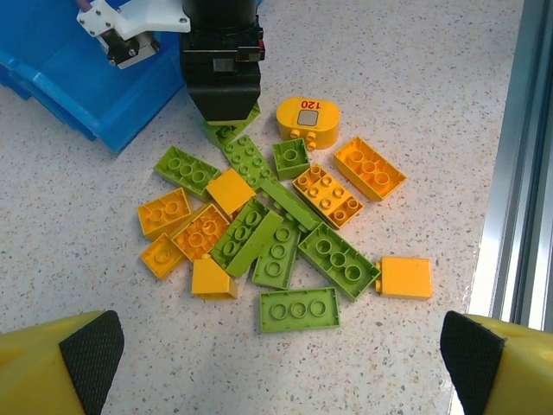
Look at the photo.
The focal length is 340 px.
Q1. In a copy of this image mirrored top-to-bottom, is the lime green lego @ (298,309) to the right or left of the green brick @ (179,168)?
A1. Right

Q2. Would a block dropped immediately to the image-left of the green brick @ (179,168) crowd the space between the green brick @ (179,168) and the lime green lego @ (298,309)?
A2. No

